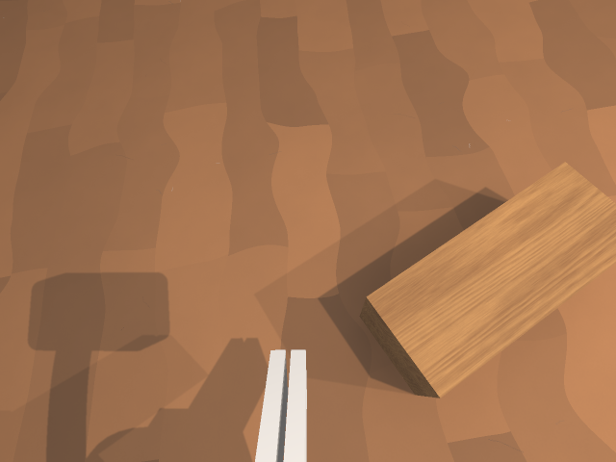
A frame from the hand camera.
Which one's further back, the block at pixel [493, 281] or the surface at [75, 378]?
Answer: the surface at [75, 378]
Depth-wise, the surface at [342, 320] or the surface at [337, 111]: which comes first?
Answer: the surface at [342, 320]
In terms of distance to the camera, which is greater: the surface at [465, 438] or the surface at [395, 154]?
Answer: the surface at [395, 154]
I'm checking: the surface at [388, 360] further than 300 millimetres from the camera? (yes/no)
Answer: no
